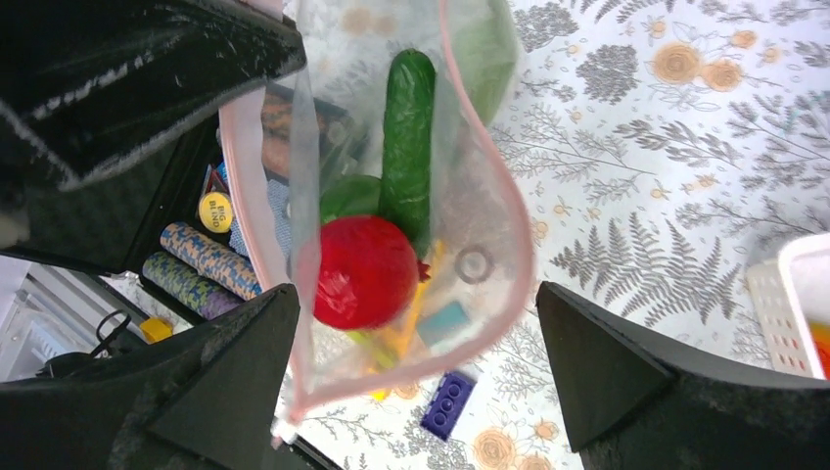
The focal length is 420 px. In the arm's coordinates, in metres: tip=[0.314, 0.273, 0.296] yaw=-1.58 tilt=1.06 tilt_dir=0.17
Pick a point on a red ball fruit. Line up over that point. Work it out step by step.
Red ball fruit: pixel (367, 281)
Where the gripper would land: (509, 300)
Offset right in the image ≈ -0.054 m
Offset up in the image ≈ 0.009 m
Image right, in the arm's axes = (cos(yaw), sin(yaw)) = (cos(-1.58), sin(-1.58)) = (-0.009, -1.000)
Image up, in the arm's axes = (-sin(yaw), cos(yaw)) = (1.000, -0.009)
Move = offset right * image right + offset up * image up = -0.054 * (-0.009, -1.000) + 0.009 * (1.000, -0.009) = (0.009, 0.054) m
Target = tip + move = (0.314, 0.273) + (0.009, 0.054) = (0.323, 0.327) m
Distance to move = sqrt(0.009^2 + 0.054^2) = 0.055 m
Lined up before the move (within 0.02 m)? 0.055 >= 0.02, so no
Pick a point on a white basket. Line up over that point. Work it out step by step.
White basket: pixel (788, 281)
Where the gripper would land: (509, 300)
Offset right in the image ≈ 0.200 m
Offset up in the image ≈ 0.009 m
Image right, in the arm's axes = (cos(yaw), sin(yaw)) = (cos(-1.58), sin(-1.58)) = (-0.009, -1.000)
Image up, in the arm's axes = (-sin(yaw), cos(yaw)) = (1.000, -0.009)
Move = offset right * image right + offset up * image up = 0.200 * (-0.009, -1.000) + 0.009 * (1.000, -0.009) = (0.007, -0.200) m
Target = tip + move = (0.314, 0.273) + (0.007, -0.200) = (0.321, 0.073) m
Distance to move = sqrt(0.007^2 + (-0.200)^2) = 0.200 m
Lined up before the move (within 0.02 m)? 0.200 >= 0.02, so no
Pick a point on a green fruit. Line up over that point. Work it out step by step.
Green fruit: pixel (410, 87)
Where the gripper would land: (509, 300)
Offset right in the image ≈ -0.021 m
Offset up in the image ≈ 0.110 m
Image right, in the arm's axes = (cos(yaw), sin(yaw)) = (cos(-1.58), sin(-1.58)) = (-0.009, -1.000)
Image up, in the arm's axes = (-sin(yaw), cos(yaw)) = (1.000, -0.009)
Move = offset right * image right + offset up * image up = -0.021 * (-0.009, -1.000) + 0.110 * (1.000, -0.009) = (0.110, 0.020) m
Target = tip + move = (0.314, 0.273) + (0.110, 0.020) = (0.424, 0.293) m
Distance to move = sqrt(0.110^2 + 0.020^2) = 0.112 m
Lined up before the move (within 0.02 m)? 0.112 >= 0.02, so no
